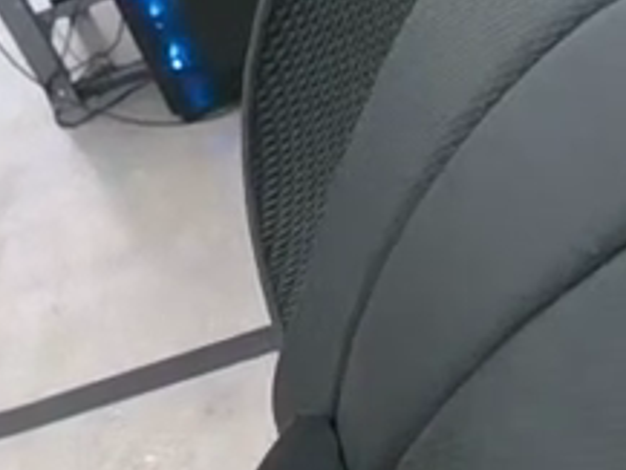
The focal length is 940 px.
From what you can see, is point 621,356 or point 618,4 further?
point 618,4

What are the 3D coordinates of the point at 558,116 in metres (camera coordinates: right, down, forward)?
(0.023, -0.011, 0.088)

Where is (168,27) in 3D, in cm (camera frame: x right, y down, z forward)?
(-35.5, -50.4, 233.0)

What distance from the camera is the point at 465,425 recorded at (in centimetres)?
7.8

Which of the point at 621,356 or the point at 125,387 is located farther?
the point at 125,387

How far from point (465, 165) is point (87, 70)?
2773mm

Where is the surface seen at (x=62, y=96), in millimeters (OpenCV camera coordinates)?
(-716, -390, 2686)

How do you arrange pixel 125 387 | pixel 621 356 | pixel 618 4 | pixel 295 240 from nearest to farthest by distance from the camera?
pixel 621 356 < pixel 618 4 < pixel 295 240 < pixel 125 387

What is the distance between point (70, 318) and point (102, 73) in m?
0.92

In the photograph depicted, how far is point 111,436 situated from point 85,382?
176 millimetres

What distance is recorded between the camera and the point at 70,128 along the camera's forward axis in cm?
264.8

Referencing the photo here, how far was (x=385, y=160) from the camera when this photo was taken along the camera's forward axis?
0.11m

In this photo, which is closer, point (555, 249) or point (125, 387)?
point (555, 249)

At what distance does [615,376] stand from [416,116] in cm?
4.3

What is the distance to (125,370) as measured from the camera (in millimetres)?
1879

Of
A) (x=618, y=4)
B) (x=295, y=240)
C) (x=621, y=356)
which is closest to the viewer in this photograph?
(x=621, y=356)

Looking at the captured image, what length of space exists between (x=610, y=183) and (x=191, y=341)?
1837 mm

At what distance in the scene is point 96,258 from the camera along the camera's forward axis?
217.7cm

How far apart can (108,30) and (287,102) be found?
9.152 feet

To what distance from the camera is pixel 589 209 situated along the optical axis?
0.08 meters

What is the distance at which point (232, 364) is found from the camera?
180.1cm

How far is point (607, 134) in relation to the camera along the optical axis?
8.3cm

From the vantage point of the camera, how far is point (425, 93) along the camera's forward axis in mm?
104
